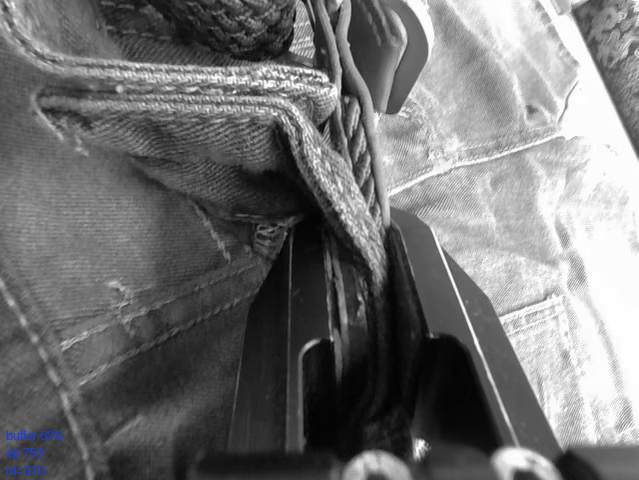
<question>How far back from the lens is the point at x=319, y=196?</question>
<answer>around 6.9 cm</answer>
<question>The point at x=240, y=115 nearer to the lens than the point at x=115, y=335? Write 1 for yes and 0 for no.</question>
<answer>1</answer>
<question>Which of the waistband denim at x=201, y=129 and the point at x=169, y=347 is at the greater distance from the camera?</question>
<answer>the point at x=169, y=347</answer>
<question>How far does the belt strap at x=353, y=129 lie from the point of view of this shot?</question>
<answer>around 7.7 cm</answer>
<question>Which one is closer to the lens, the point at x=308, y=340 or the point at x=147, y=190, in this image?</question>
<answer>the point at x=308, y=340</answer>
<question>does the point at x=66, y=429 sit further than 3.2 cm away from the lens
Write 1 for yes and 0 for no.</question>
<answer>1</answer>
